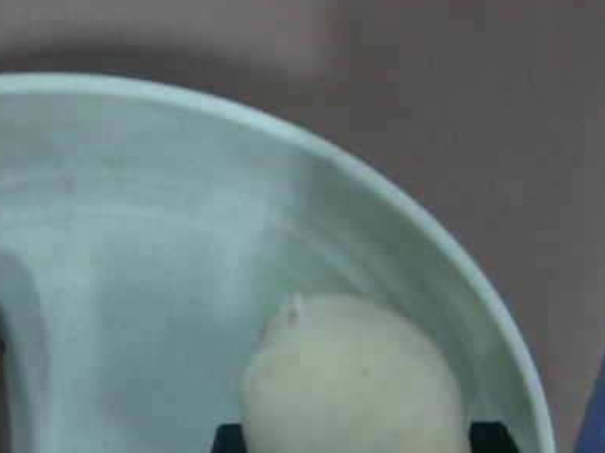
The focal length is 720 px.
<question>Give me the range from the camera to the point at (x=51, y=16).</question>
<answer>Judging by eye, the point at (x=51, y=16) is 14.1 cm from the camera.</answer>
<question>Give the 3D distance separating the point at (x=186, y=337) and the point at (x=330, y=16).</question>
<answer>The Euclidean distance from the point at (x=186, y=337) to the point at (x=330, y=16) measures 7.6 cm.</answer>
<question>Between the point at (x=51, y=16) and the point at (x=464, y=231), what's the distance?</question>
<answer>A straight line from the point at (x=51, y=16) to the point at (x=464, y=231) would be 10.0 cm long.</answer>
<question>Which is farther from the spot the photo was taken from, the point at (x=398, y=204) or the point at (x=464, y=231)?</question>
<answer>Between the point at (x=398, y=204) and the point at (x=464, y=231), the more distant from the lens is the point at (x=464, y=231).</answer>
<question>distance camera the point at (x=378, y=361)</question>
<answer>From the viewpoint of this photo, the point at (x=378, y=361) is 13.5 cm away.</answer>
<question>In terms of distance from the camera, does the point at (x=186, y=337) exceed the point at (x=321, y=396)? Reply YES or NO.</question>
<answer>YES</answer>
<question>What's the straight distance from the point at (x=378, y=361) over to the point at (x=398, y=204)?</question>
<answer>Taking depth into account, the point at (x=378, y=361) and the point at (x=398, y=204) are 3.0 cm apart.</answer>
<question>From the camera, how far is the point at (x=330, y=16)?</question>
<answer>The estimated depth of the point at (x=330, y=16) from the camera is 14.7 cm.</answer>
